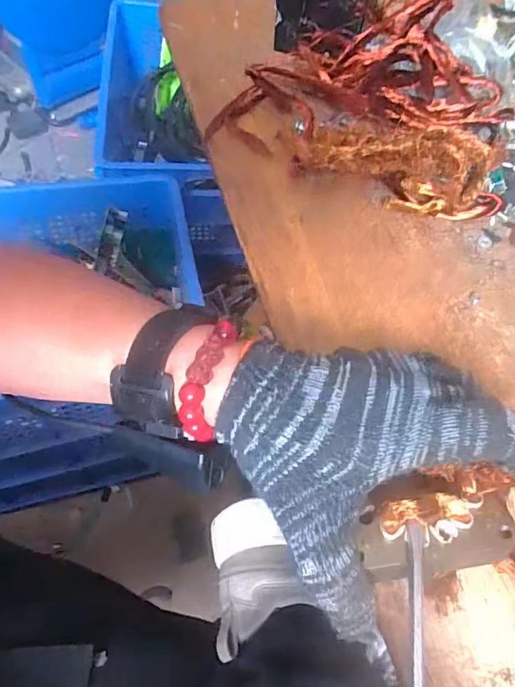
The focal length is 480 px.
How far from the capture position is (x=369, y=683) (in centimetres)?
32.4

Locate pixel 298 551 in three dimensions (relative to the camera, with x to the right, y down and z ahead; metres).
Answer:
(0.018, 0.089, 0.206)

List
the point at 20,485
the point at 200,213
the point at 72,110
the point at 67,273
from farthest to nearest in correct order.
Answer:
the point at 72,110 > the point at 200,213 > the point at 20,485 > the point at 67,273

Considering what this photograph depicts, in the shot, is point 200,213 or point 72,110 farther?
point 72,110

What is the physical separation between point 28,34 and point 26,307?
134.9 cm

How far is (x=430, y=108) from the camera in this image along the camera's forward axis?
0.395 metres

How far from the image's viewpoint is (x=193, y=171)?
3.074 ft

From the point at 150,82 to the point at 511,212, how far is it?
41.39 inches

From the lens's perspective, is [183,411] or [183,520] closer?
[183,411]

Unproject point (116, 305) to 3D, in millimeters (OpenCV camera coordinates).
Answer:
(-79, -22, 284)

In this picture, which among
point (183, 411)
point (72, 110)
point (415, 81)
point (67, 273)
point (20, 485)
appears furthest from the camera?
point (72, 110)

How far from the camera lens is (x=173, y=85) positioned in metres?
1.157

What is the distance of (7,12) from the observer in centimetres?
124.1

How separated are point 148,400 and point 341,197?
0.232 m

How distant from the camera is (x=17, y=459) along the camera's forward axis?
2.417 feet

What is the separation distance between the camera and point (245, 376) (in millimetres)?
230

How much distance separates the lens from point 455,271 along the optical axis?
0.346 meters

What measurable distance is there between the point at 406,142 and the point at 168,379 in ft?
0.827

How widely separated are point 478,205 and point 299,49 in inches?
9.13

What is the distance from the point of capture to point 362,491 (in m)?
0.214

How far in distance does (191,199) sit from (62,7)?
64.9 centimetres

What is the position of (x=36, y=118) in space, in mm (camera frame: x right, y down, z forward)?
(-613, -629, 1418)
